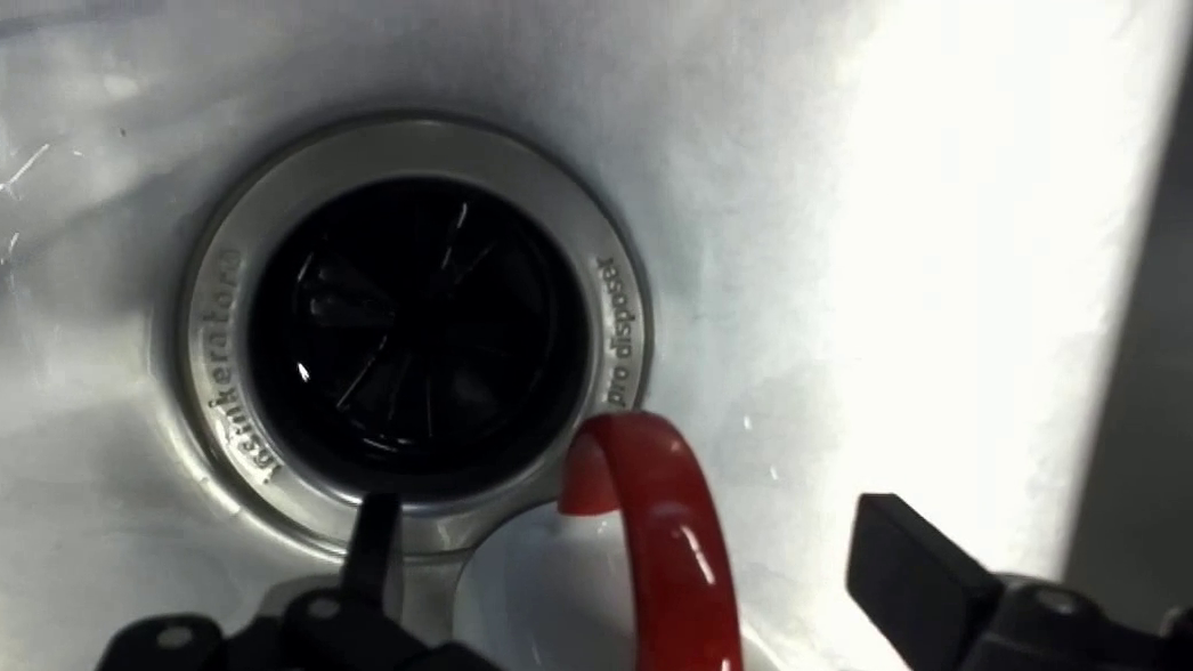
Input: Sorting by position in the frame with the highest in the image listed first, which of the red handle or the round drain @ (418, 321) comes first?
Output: the round drain
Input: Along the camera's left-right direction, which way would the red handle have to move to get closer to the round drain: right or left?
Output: left
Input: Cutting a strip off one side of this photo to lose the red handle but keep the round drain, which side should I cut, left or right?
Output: right
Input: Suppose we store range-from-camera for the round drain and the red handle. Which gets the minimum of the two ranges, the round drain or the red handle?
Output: the red handle
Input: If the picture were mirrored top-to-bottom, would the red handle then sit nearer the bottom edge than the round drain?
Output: no
